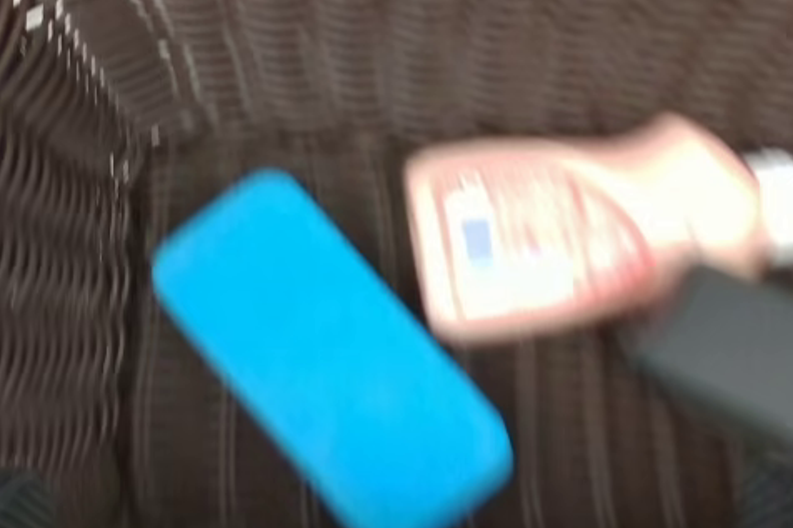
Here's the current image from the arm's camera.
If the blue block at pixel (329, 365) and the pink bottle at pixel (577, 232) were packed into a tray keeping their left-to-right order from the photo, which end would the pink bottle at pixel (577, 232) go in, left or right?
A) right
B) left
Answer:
A) right
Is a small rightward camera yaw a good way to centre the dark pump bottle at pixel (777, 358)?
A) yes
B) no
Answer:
A) yes
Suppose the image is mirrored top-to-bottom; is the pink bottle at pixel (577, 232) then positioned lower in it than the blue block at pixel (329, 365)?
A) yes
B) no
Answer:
A) yes
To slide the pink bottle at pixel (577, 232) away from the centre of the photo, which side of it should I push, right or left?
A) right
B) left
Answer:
B) left
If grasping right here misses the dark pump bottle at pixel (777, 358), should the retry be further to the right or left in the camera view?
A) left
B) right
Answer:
B) right
